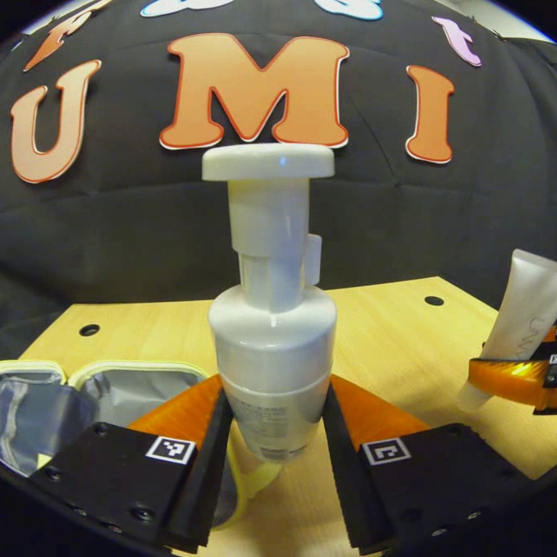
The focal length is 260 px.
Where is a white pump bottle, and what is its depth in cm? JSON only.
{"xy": [271, 327], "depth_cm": 8.3}
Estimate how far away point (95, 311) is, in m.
0.572
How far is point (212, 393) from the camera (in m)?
0.114
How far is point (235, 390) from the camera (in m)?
0.094
